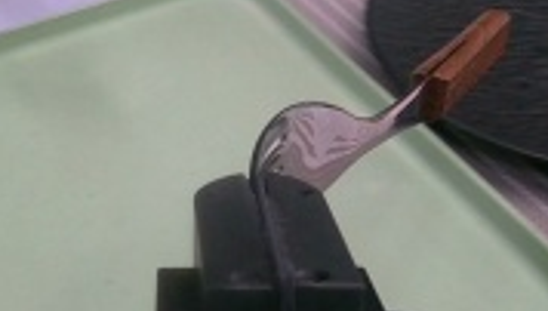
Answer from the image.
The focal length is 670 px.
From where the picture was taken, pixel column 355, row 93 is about 345 millimeters away.
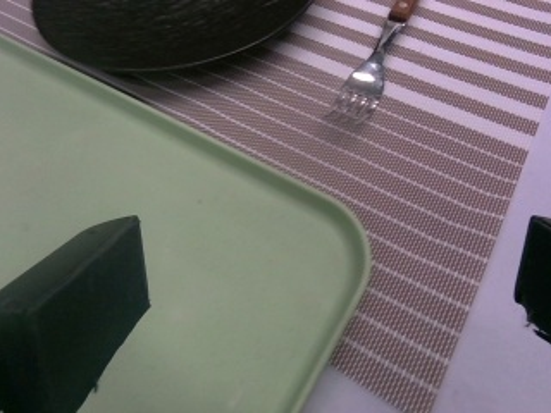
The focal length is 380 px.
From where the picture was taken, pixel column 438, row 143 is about 204 millimeters away.
